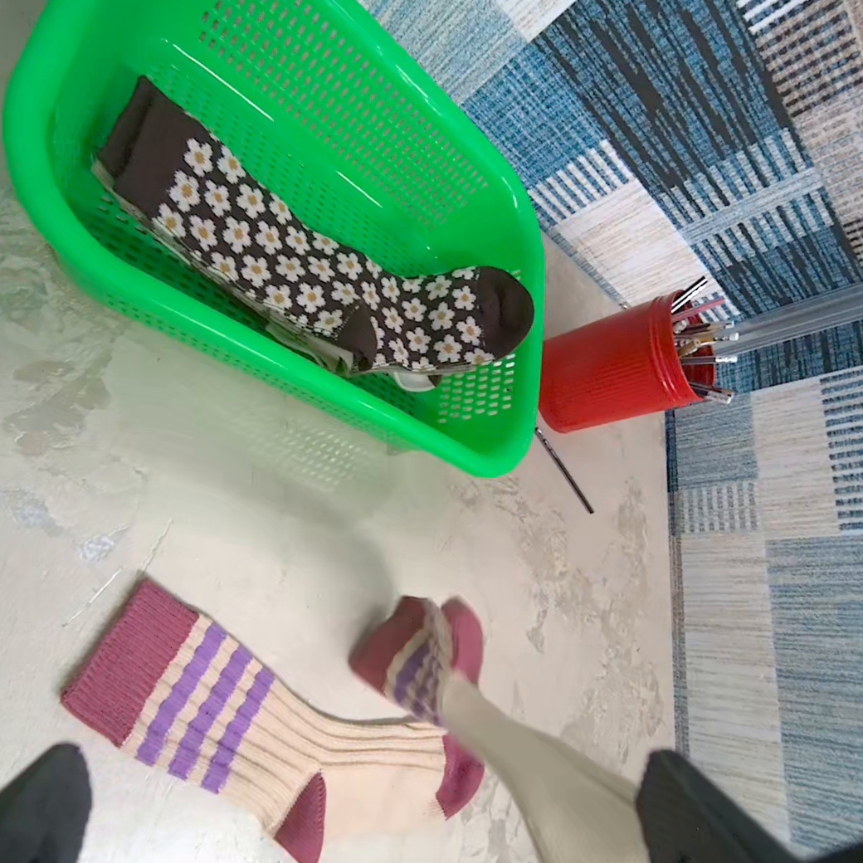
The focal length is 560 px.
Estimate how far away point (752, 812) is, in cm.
69.5
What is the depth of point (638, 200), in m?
0.665
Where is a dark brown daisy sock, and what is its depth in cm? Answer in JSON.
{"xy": [299, 263], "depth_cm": 38.5}
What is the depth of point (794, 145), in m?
0.586
